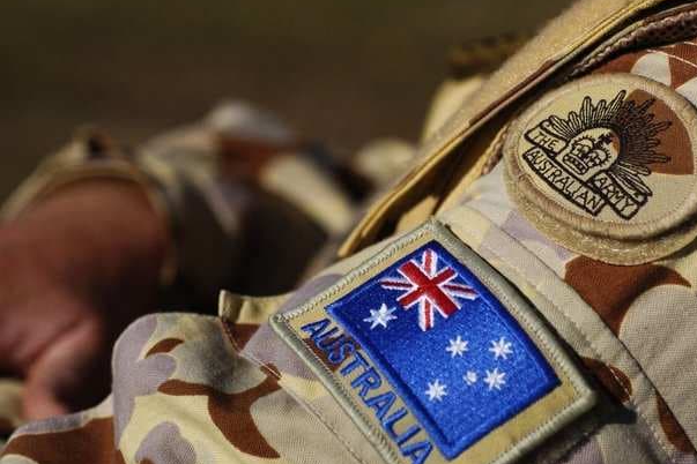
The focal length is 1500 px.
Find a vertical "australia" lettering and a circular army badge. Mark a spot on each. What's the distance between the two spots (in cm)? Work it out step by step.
Vertical "australia" lettering: pixel (370, 389), depth ≈ 46.6 cm
Circular army badge: pixel (613, 169), depth ≈ 48.2 cm
Difference across the image ≈ 10.4 cm
Depth difference = 48.2 − 46.6 = 1.6 cm
Distance = √(difference across the image² + depth difference²) = √(10.4² + 1.6²) = 10.5 cm
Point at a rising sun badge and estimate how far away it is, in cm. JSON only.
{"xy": [599, 154], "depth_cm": 48.6}
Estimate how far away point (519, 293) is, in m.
0.476
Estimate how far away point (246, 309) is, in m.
0.527
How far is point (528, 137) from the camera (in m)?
0.497
